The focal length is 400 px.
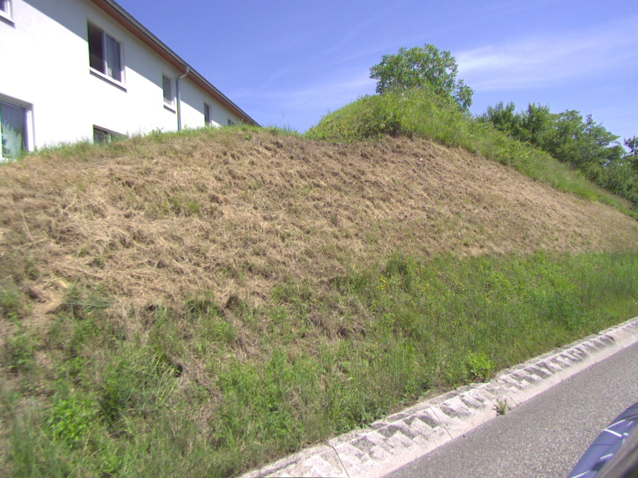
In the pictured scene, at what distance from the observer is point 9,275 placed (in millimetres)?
2888

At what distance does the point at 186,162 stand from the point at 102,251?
2.17 meters

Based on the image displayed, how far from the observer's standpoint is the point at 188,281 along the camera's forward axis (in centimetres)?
364

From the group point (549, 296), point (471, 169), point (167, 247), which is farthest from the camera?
point (471, 169)

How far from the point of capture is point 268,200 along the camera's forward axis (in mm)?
5342

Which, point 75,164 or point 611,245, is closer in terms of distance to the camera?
point 75,164

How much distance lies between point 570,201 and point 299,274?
16.0 meters

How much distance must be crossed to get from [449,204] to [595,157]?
46.0 metres

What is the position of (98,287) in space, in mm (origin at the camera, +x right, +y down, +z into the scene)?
(-1811, 385, 3161)

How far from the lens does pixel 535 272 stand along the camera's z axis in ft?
24.4

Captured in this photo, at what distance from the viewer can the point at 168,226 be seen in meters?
4.13

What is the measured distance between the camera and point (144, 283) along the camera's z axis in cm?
340

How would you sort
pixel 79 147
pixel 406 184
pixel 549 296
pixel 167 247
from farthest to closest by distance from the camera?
1. pixel 406 184
2. pixel 549 296
3. pixel 79 147
4. pixel 167 247

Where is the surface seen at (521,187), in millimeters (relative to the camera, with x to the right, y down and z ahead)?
(6345, -1560, 12791)

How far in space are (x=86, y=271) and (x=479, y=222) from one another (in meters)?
7.16

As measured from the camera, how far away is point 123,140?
214 inches

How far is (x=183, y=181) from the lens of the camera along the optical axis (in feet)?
15.9

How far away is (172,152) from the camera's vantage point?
5.43m

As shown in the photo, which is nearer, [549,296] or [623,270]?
[549,296]

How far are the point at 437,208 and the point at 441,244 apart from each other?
131cm

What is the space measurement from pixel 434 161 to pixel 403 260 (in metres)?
5.28

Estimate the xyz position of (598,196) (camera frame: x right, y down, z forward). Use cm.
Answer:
(1619, -236, 2381)

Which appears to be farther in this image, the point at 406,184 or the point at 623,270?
the point at 623,270
